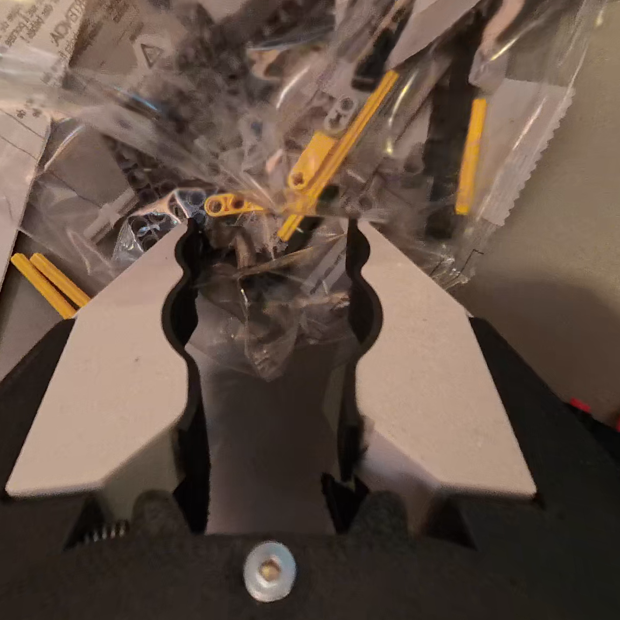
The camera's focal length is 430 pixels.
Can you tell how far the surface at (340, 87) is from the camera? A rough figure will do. Roughly 14 cm.
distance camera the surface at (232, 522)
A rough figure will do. 15 cm from the camera.
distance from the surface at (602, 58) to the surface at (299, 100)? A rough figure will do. Approximately 10 cm.
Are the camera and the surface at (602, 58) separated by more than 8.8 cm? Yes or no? yes
